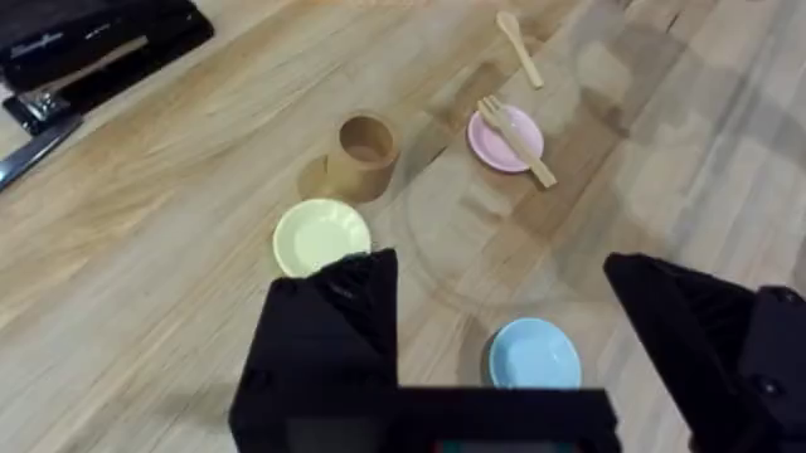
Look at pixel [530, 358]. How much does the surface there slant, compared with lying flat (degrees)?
2 deg
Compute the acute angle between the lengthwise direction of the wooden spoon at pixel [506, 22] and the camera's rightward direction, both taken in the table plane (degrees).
76 deg
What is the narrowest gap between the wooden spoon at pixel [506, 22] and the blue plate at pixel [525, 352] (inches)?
10 inches
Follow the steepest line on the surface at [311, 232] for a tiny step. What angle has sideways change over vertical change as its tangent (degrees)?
87 deg
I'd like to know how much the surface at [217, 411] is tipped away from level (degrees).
0 deg
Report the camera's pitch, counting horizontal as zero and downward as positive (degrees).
64 deg
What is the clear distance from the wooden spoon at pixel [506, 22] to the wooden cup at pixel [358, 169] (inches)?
8 inches
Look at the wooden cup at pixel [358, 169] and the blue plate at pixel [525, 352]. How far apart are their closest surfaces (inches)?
6 inches
